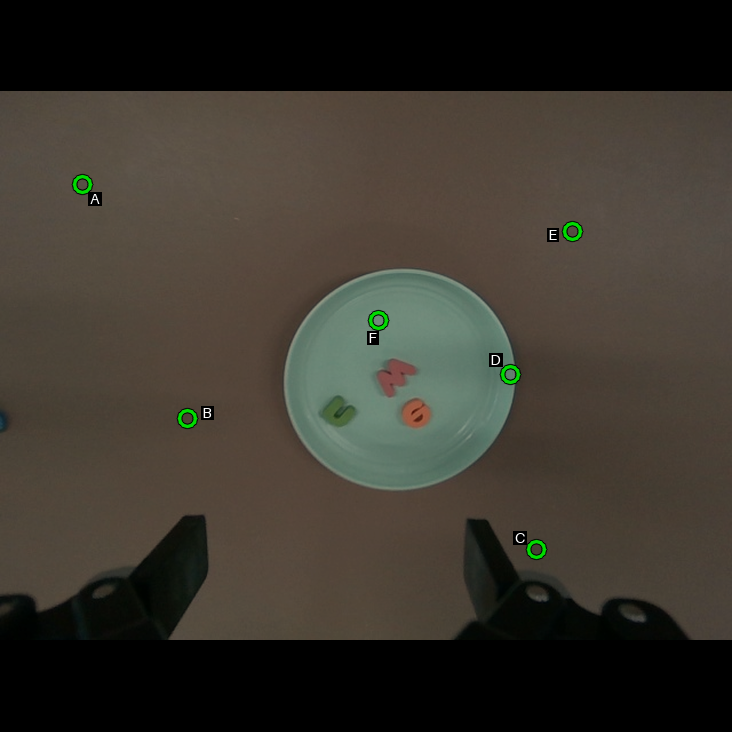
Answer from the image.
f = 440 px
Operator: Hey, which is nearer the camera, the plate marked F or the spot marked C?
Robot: The plate marked F
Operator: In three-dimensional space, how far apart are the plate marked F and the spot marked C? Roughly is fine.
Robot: 29 centimeters
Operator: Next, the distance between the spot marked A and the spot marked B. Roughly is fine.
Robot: 21 centimeters
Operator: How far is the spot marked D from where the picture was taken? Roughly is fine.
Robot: 38 centimeters
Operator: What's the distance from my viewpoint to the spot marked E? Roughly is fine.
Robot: 37 centimeters
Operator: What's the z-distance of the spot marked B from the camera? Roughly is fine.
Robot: 41 centimeters
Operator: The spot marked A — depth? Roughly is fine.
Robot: 36 centimeters
